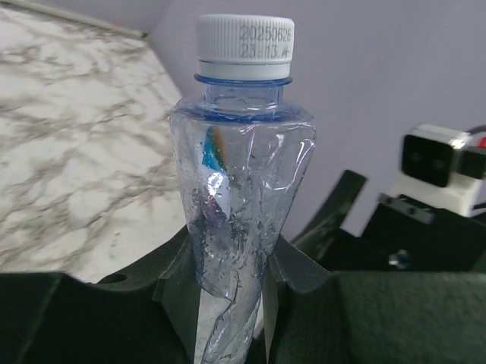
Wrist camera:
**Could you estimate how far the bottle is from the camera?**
Around 3.8 inches.

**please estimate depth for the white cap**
Around 3.5 inches.

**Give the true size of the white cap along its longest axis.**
Around 1.2 inches.

